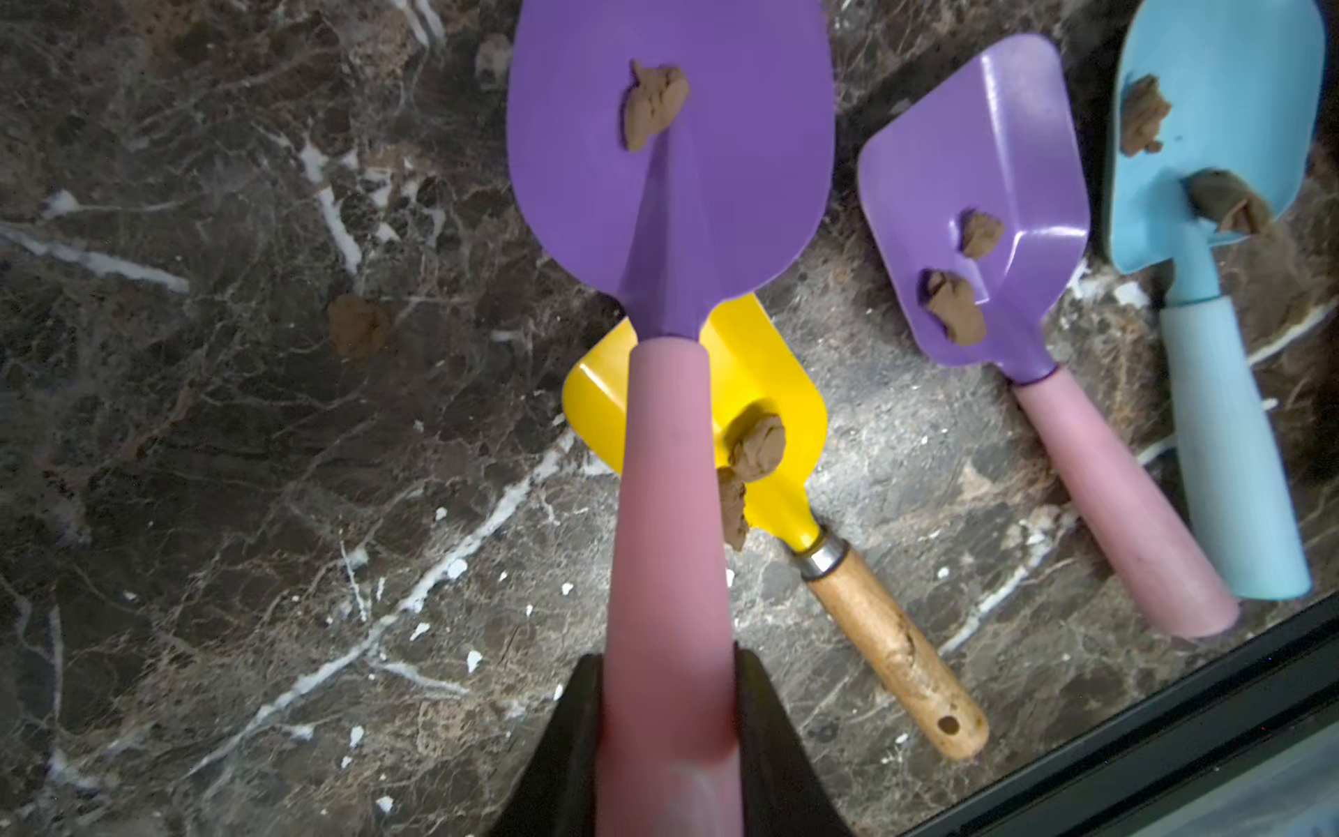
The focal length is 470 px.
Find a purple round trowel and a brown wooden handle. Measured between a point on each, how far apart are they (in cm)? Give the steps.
Purple round trowel: pixel (670, 239), depth ≈ 10.5 cm
Brown wooden handle: pixel (896, 649), depth ≈ 16.3 cm
Difference in the image plane ≈ 13.9 cm
Depth difference = 16.3 - 10.5 = 5.8 cm
Total distance = √(difference in the image plane² + depth difference²) = √(13.9² + 5.8²) = 15.1 cm
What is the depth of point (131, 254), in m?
0.152
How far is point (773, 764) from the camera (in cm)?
6.1
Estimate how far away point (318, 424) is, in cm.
16.4
